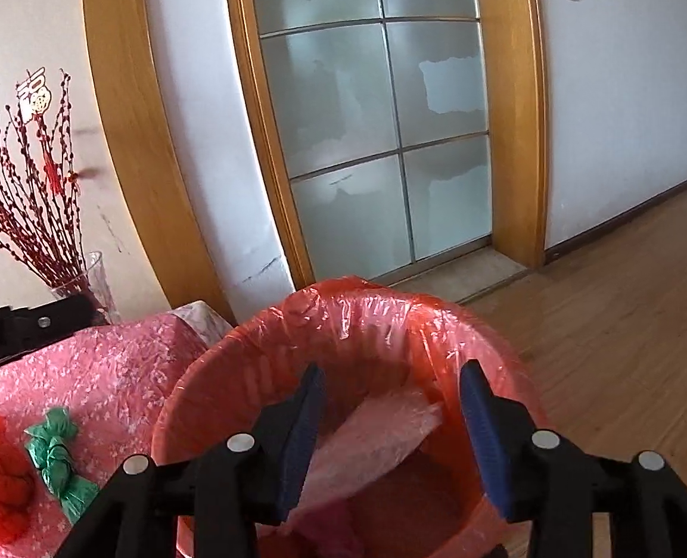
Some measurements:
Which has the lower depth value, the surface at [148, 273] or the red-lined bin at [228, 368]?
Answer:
The nearer one is the red-lined bin at [228, 368].
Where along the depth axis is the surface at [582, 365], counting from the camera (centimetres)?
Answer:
99.6 centimetres from the camera.
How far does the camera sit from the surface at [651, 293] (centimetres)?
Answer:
115.9 centimetres.
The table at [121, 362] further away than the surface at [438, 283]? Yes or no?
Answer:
No
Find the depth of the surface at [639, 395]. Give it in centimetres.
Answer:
The depth is 82.5 centimetres.
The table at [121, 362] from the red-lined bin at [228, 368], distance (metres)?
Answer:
Roughly 0.142 metres in a straight line.
